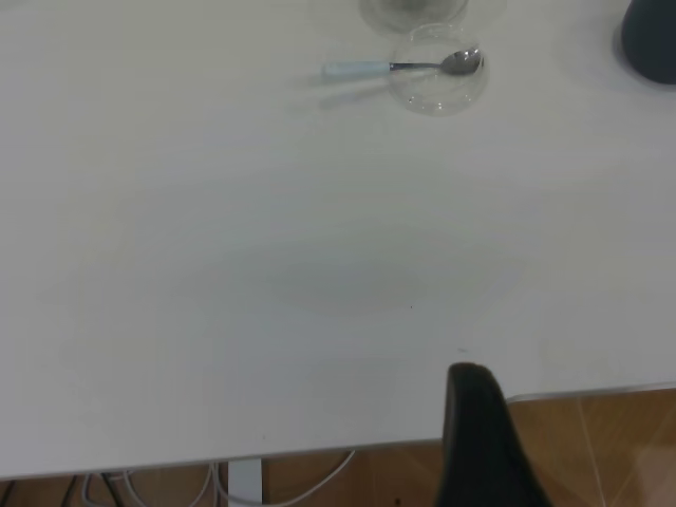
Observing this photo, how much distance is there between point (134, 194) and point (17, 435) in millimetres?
203

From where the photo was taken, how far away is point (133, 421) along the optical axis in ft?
1.501

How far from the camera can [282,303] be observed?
49.0 cm

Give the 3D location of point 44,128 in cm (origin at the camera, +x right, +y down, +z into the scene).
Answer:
(-26.3, -11.7, 57.2)

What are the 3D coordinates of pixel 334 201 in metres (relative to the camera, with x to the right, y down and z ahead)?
(-0.009, -0.049, 0.528)

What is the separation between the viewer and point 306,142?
0.554 m

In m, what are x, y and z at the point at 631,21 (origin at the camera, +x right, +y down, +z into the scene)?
(0.241, -0.202, 0.551)

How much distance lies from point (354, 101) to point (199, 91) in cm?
14.0

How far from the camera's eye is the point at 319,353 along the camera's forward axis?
471 millimetres

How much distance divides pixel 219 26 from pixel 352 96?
151mm

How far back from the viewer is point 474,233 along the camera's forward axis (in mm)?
508

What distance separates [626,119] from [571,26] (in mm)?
109

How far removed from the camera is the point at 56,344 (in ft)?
1.595

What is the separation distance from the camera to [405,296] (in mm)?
487

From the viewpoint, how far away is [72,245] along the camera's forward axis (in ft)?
1.711

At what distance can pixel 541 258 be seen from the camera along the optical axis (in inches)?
19.53

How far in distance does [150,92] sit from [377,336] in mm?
307

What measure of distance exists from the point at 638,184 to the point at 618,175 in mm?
16
